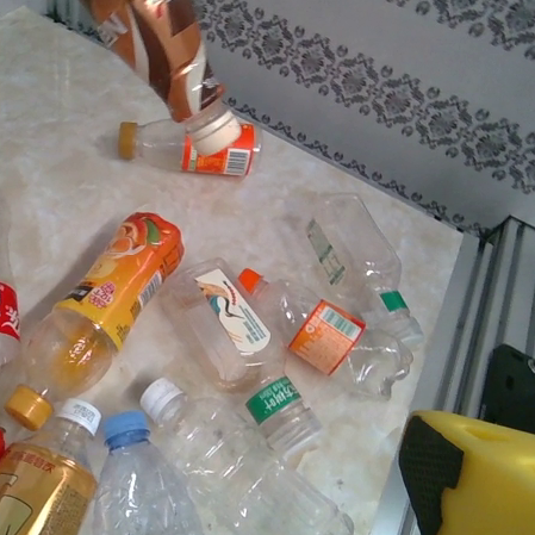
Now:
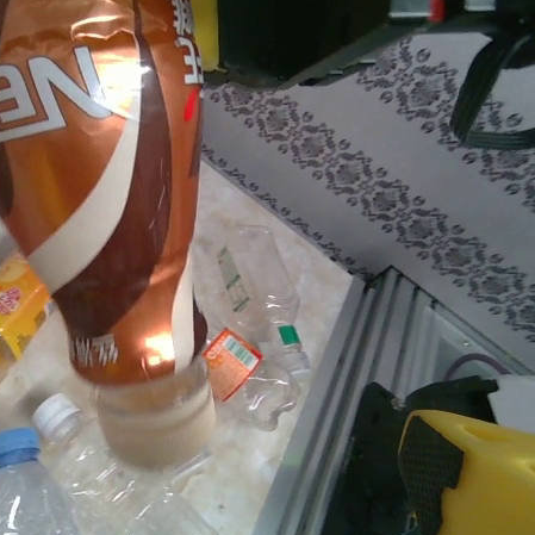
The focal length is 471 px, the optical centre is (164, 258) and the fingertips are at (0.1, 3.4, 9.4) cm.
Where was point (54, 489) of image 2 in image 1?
[167, 467]
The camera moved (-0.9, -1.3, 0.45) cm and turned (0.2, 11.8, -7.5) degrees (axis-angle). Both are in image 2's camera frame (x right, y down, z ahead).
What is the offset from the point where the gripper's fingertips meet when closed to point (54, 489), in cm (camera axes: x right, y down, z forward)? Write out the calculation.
In image 1: (167, 467)
Lens distortion: small
With the camera's turn undone = (167, 467) rotated by (-0.2, -11.8, 7.5) degrees = (40, 467)
Parallax in y = 467 - 489 = -22 px
Pixels from centre = 467 - 258 = 209 px
Depth = (focal length * move down - pixels from centre * move ahead) / parallax = (471 * (-1.3) - 209 * 0.45) / (-22) = (-612.3 - 94.05) / (-22) = -706.35 / (-22) = 32.1 cm
Right of the camera: about -7.6 cm
Down from the camera: about 15.9 cm
Offset = (right, down, depth) - fingertips = (-7.6, 15.9, 32.1) - (0.1, 3.4, 9.4) = (-7.7, 12.5, 22.7) cm
Between the fingers? no
